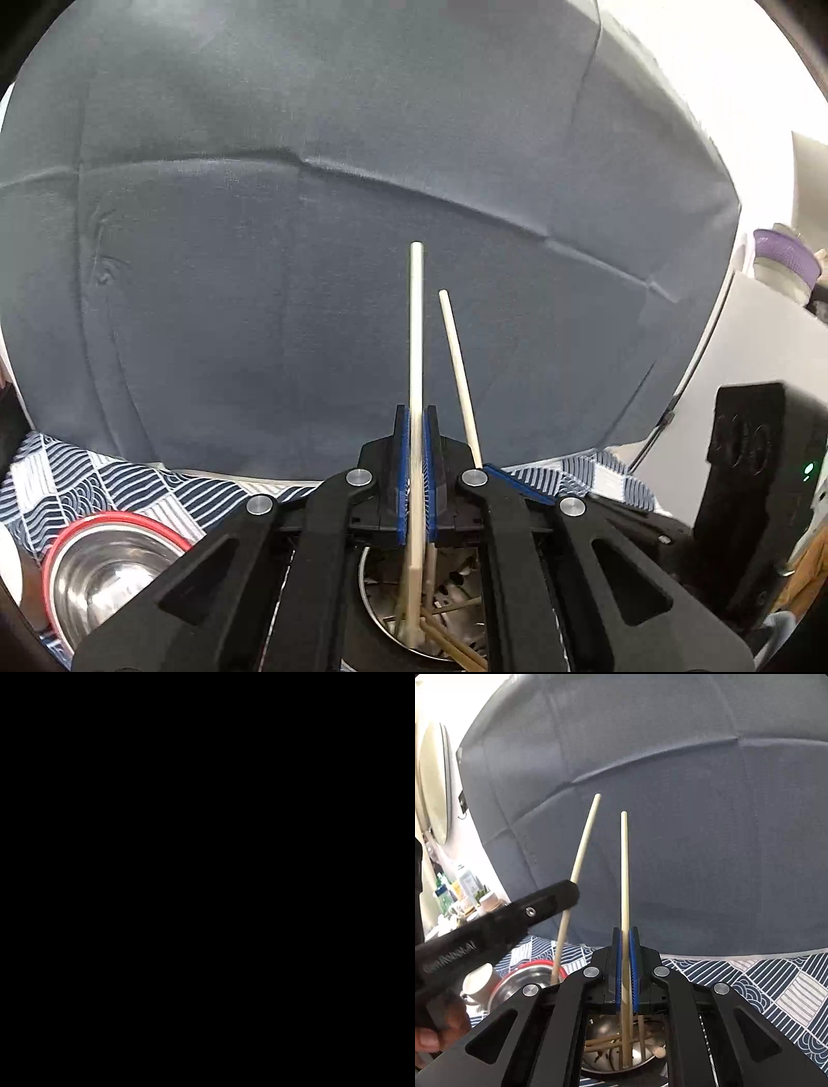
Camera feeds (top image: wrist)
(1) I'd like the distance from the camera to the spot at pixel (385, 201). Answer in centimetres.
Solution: 20.2 centimetres
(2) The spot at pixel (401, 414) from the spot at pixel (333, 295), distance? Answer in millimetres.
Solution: 134 millimetres
